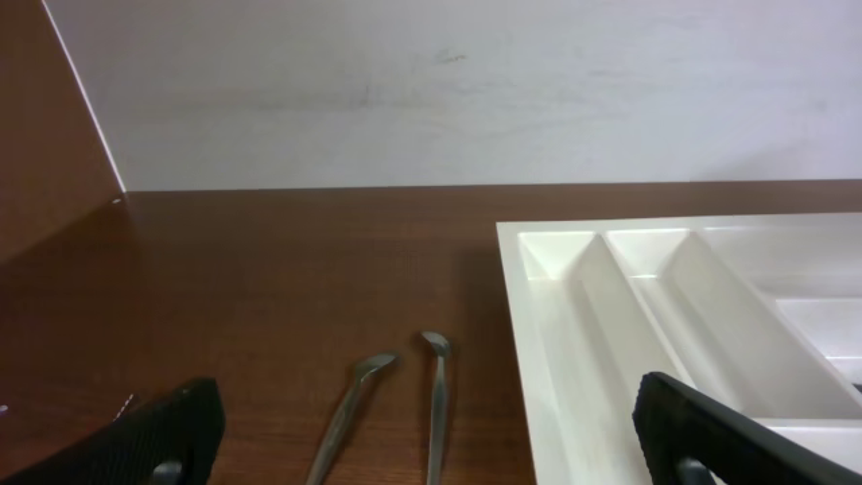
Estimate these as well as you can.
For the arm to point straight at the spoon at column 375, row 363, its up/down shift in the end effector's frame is 6.2 in down.
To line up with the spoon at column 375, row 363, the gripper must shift left.
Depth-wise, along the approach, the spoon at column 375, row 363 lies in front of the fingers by 7.5 in.
